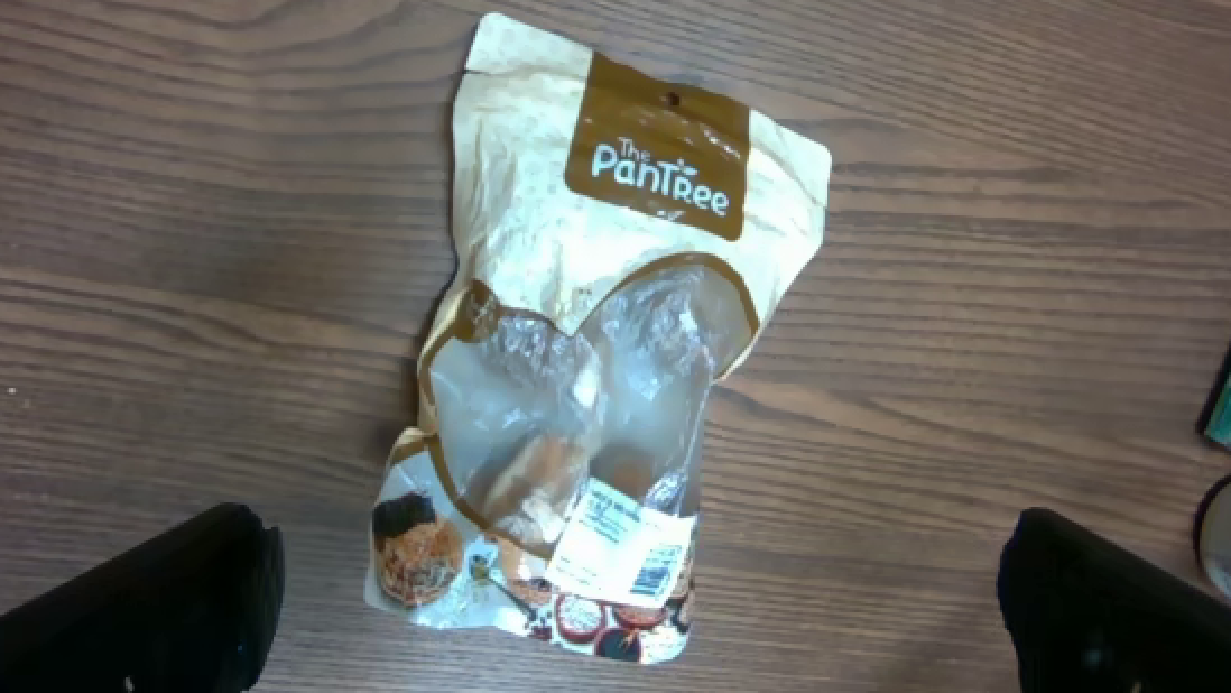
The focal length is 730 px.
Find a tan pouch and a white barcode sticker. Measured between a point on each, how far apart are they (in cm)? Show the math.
Tan pouch: at (642, 196), depth ≈ 26.1 cm
White barcode sticker: at (622, 548), depth ≈ 26.6 cm
Offset in the image plane ≈ 12.8 cm
Depth offset = 26.6 - 26.1 = 0.5 cm
Distance = √(offset in the image plane² + depth offset²) = √(12.8² + 0.5²) = 12.8 cm
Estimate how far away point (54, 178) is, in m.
0.251
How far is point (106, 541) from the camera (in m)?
0.260
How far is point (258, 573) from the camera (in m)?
0.093
